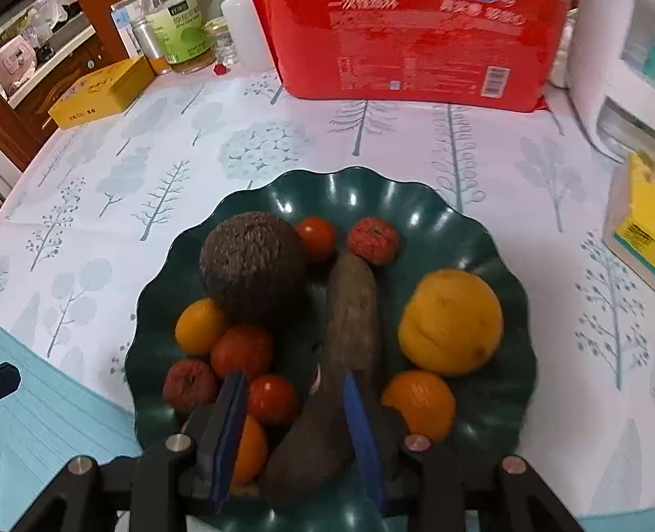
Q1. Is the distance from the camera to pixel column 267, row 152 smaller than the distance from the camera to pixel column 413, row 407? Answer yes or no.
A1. no

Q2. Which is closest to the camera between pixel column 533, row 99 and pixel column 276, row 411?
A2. pixel column 276, row 411

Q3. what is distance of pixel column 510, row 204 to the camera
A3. around 23 cm

